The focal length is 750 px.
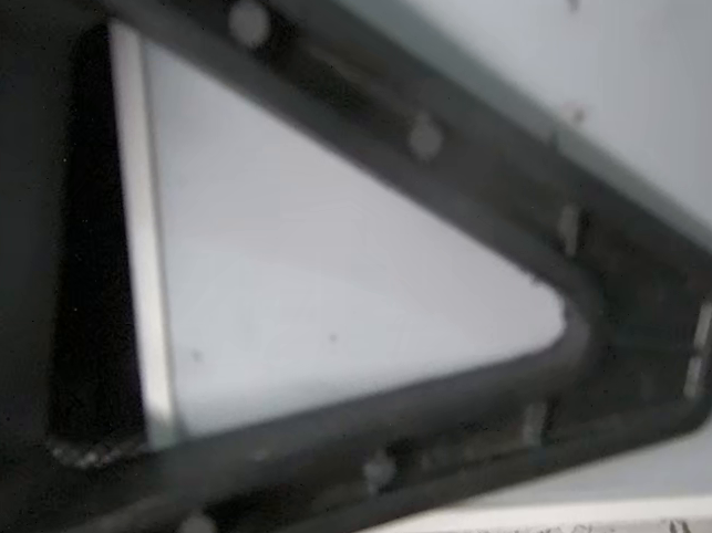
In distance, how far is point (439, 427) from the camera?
6.3 centimetres

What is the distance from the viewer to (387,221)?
6.7cm

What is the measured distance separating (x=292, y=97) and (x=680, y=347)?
0.129 ft

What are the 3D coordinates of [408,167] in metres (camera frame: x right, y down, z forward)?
(0.004, -0.007, 0.062)

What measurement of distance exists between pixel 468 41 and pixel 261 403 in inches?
1.41

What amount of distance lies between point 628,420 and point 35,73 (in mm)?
55

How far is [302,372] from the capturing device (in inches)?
2.70

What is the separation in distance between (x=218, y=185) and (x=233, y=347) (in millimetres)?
14

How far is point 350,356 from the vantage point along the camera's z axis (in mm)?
68

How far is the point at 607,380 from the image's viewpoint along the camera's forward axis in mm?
65

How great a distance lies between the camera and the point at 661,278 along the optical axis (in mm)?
64

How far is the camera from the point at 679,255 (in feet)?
0.207

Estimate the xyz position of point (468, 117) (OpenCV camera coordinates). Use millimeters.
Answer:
(9, -11, 61)

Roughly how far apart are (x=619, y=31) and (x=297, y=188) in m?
0.032

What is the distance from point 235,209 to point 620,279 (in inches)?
1.36

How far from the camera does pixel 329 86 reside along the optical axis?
0.062 meters

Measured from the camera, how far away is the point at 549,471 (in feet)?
0.208

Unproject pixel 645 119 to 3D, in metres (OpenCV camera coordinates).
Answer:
(0.027, -0.012, 0.068)
